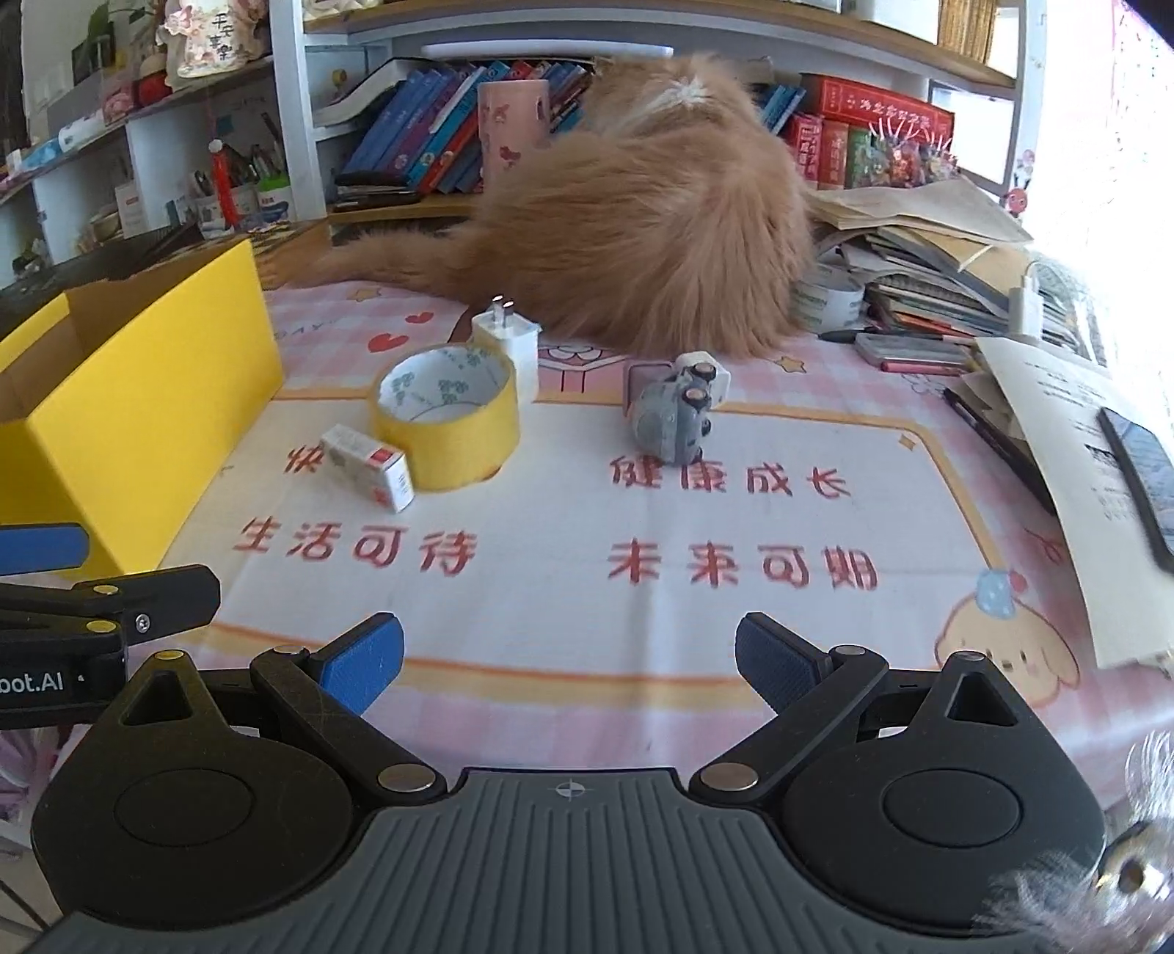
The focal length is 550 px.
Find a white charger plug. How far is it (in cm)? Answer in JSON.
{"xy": [509, 342], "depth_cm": 30.9}
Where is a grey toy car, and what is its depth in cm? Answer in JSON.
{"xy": [671, 419], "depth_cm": 27.6}
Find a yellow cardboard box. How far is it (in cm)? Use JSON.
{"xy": [148, 395], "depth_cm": 22.7}
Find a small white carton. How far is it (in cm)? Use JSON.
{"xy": [367, 465], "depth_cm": 25.8}
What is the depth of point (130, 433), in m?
0.215
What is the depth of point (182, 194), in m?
0.735
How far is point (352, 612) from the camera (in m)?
0.227
